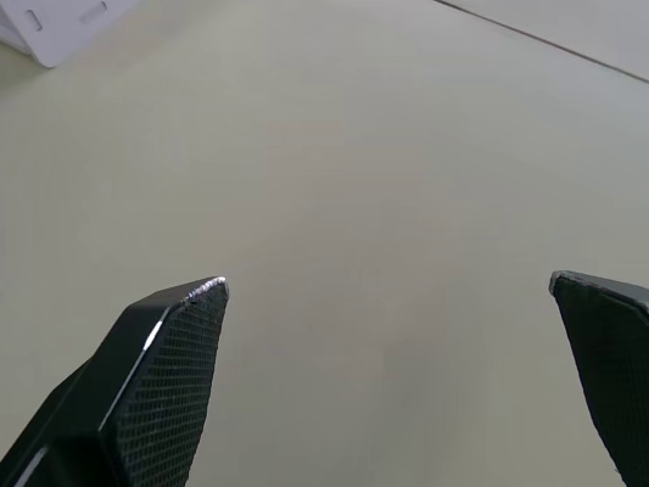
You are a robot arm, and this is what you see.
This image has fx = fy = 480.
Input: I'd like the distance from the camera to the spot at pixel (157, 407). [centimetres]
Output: 6.7 cm.
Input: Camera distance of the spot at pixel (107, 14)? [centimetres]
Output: 29.9 cm.
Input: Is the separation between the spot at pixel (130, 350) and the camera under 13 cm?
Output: Yes.
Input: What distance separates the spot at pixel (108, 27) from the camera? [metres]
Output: 0.302 m.
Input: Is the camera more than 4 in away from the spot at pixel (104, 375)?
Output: No.
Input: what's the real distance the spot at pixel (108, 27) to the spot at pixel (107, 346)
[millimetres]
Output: 297 mm.
